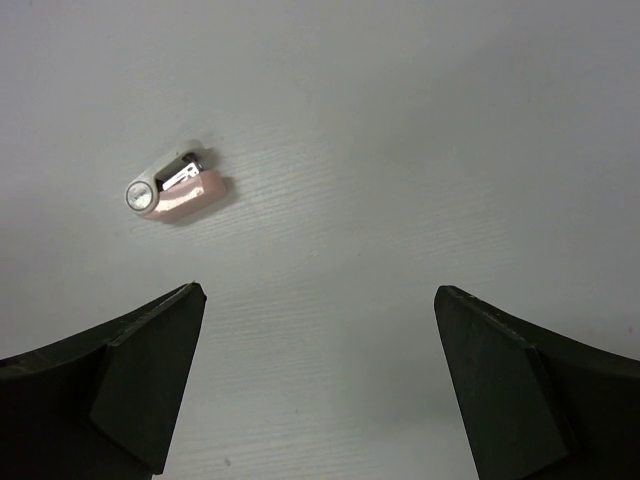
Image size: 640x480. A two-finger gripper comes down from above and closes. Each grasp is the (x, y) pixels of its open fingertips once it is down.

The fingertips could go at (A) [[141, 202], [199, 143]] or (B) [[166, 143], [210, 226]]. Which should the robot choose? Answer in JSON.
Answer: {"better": "B", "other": "too_narrow"}

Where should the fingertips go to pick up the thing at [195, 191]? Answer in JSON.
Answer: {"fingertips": [[162, 154], [197, 225]]}

